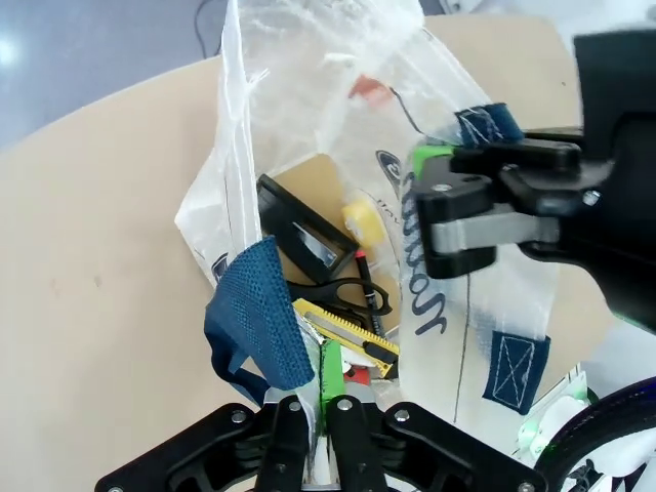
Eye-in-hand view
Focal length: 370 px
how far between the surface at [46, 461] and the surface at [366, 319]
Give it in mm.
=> 429mm
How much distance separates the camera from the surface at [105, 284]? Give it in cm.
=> 33.8cm
